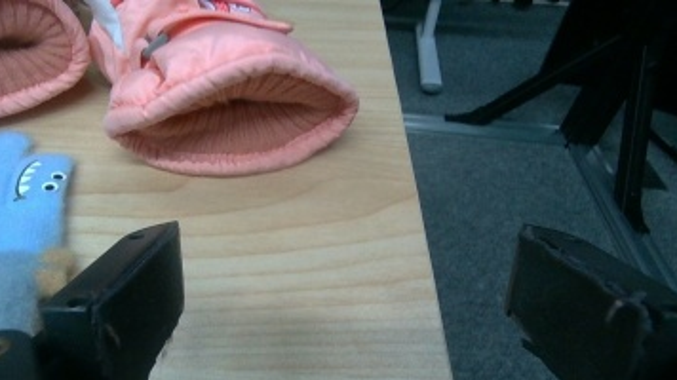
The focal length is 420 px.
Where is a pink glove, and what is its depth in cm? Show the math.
Pixel: (219, 124)
Endpoints: (113, 87), (350, 87)
Size in the image = 350 - 113 = 237 px
Physical size: about 9.5 cm
Depth = focal length * physical size / size in the image = 420 * 9.5 / 237 = 16.8 cm
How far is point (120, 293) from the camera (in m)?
0.070
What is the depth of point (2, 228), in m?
0.143
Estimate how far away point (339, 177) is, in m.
0.179
